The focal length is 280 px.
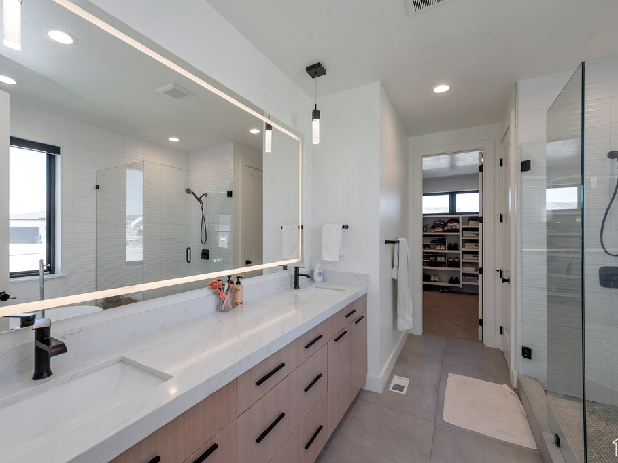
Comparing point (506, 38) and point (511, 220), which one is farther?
point (511, 220)

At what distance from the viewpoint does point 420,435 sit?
74.1 inches

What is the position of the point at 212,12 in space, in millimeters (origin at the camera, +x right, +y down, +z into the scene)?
(-542, -1217, 1536)

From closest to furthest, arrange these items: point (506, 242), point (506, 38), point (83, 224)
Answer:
1. point (83, 224)
2. point (506, 38)
3. point (506, 242)

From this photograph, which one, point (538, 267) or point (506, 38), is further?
point (538, 267)

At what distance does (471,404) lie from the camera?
2229 mm

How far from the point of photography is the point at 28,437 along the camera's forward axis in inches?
25.9

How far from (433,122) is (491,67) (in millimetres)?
1074

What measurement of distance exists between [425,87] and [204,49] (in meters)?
1.88

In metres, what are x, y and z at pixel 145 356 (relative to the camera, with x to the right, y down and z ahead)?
(-0.57, 0.43, 0.94)

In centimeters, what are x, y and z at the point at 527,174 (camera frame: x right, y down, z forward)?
(179, -47, 242)

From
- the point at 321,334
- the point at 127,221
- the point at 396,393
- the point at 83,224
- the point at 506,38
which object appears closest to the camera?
the point at 83,224

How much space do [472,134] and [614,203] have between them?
7.57 feet

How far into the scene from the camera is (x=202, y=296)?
148cm

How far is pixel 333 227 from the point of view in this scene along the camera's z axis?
7.93 feet

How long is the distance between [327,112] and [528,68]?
1554mm

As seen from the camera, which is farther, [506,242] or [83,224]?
[506,242]

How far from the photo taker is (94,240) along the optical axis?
1.02 m

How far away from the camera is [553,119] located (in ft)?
5.75

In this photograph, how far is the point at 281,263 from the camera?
217 centimetres

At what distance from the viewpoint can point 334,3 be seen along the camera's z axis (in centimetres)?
155

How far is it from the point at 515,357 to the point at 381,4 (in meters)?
2.86

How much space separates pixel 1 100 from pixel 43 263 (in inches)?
20.0
